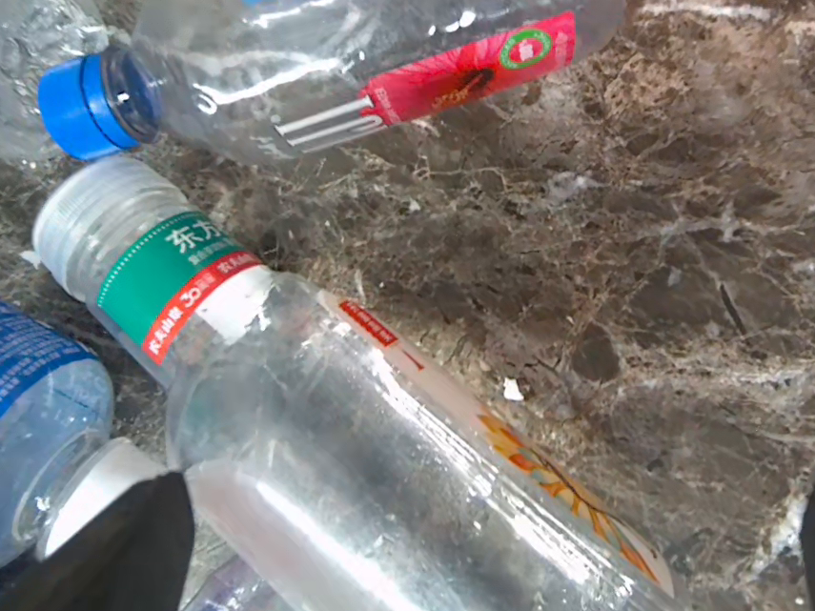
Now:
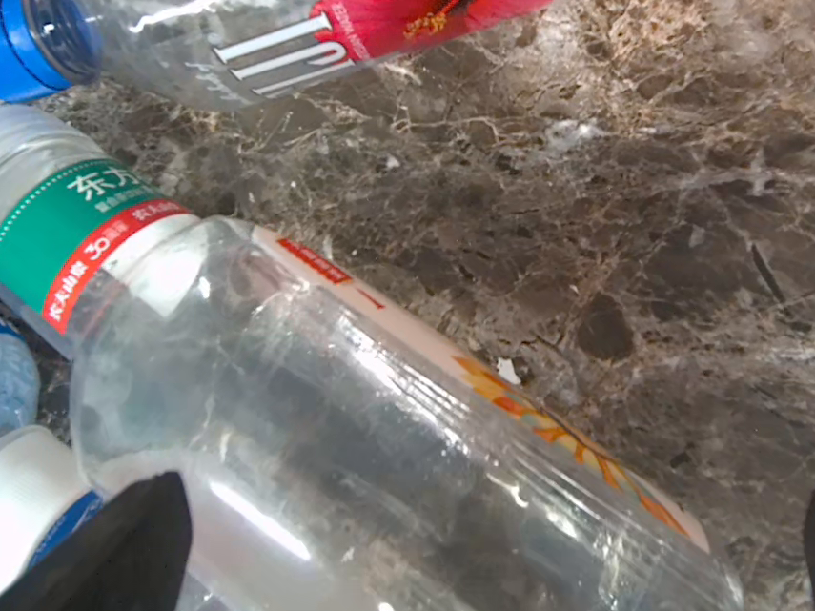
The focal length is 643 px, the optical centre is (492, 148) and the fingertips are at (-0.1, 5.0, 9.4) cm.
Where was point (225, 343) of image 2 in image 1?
[290, 382]
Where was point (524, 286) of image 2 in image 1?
[527, 317]
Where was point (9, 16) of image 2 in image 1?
[89, 88]
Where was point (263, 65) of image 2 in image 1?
[313, 135]
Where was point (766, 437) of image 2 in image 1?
[726, 446]
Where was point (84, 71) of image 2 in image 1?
[148, 131]
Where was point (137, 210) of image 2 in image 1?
[221, 263]
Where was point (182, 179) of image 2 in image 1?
[229, 217]
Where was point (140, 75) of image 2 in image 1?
[200, 136]
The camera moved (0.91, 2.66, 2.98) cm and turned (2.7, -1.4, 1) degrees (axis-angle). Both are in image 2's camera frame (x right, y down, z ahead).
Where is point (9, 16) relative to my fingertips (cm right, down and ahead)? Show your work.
Same point in image 1: (89, 88)
Lens distortion: small
Corrected for the turn = (89, 88) rotated by (-2.7, 1.4, -1) degrees = (111, 126)
Shift in y = 126 - 16 = 110 px
Pixels from centre = 126 - 148 = -22 px
Depth = (focal length × move down - pixels from centre × move ahead) / shift = (643 × 2.66 - (-22) × 2.98) / 110 = (1710.38 - (-65.56)) / 110 = 1775.94 / 110 = 16.1 cm
Right of the camera ≈ -12.1 cm
Down from the camera ≈ -3.1 cm
Offset = (right, down, depth) - fingertips = (-12.1, -3.1, 16.1) - (-0.1, 5.0, 9.4) = (-12.0, -8.1, 6.7) cm
Between the fingers? no
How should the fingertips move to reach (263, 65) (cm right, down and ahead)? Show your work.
Same point in image 1: (313, 135)
Lens distortion: small
Corrected for the turn = (313, 135) rotated by (-2.7, 1.4, -1) degrees = (330, 168)
Shift in y = 168 - 65 = 103 px
Pixels from centre = 168 - 148 = 20 px
Depth = (focal length × move down - pixels from centre × move ahead) / shift = (643 × 2.66 - 20 × 2.98) / 103 = (1710.38 - 59.6) / 103 = 1650.78 / 103 = 16.0 cm
Right of the camera ≈ -5.7 cm
Down from the camera ≈ -1.9 cm
Offset = (right, down, depth) - fingertips = (-5.7, -1.9, 16.0) - (-0.1, 5.0, 9.4) = (-5.6, -6.9, 6.6) cm
Between the fingers? no
